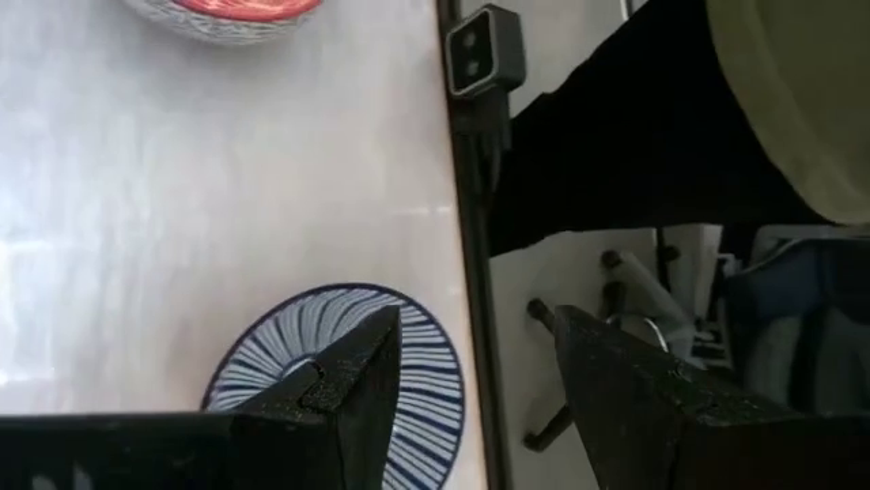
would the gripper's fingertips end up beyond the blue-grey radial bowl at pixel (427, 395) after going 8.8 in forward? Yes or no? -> yes
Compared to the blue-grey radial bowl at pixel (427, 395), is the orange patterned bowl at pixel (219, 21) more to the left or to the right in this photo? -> left
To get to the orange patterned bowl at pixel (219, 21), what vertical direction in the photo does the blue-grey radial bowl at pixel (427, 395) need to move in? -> up
